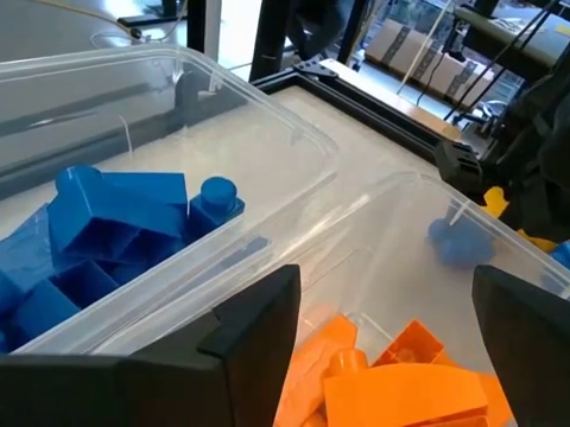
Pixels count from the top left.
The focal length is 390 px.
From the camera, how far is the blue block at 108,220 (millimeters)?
218 millimeters.
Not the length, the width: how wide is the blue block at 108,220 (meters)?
0.046 meters.
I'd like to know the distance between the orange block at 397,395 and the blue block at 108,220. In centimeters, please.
19.8 centimeters.
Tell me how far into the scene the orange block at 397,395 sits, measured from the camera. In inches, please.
9.1 inches.
